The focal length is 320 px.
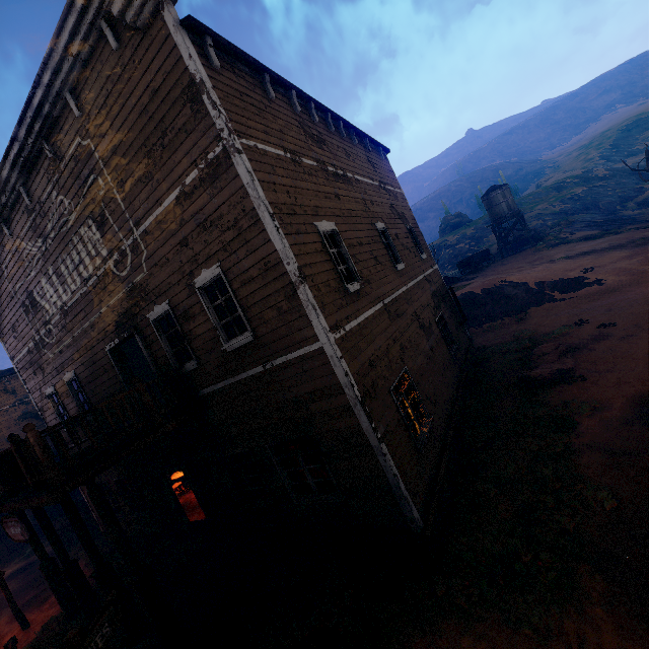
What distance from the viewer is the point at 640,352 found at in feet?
33.6

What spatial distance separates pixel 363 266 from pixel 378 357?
2561 millimetres

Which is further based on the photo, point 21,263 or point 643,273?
point 643,273

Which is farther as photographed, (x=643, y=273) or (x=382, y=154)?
(x=643, y=273)

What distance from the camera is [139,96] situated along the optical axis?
642 cm

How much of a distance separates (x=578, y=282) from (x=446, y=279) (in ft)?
41.6

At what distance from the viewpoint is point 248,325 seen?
6.66 metres

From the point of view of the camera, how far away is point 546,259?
25297mm

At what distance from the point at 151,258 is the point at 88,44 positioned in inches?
169

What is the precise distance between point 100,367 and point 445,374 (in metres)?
11.0

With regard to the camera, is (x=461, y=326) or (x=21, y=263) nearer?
(x=21, y=263)

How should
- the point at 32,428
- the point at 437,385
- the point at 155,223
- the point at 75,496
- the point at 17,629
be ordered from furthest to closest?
1. the point at 75,496
2. the point at 17,629
3. the point at 437,385
4. the point at 155,223
5. the point at 32,428

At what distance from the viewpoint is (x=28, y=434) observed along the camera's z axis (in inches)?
211

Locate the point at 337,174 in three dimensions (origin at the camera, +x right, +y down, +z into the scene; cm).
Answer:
(37, -431, 935)

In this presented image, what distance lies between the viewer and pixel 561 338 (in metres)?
13.9

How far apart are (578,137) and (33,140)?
330 ft

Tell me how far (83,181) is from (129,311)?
3.32 meters

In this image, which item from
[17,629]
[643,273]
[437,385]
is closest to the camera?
[437,385]

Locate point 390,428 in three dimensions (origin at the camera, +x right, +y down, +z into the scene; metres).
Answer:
(1.35, 2.11, 6.59)

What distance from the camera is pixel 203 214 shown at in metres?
6.47

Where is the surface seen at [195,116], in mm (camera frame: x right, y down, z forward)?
(-2374, -3826, 5957)

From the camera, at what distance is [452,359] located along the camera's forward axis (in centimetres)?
1225

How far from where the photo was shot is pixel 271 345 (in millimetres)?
6578
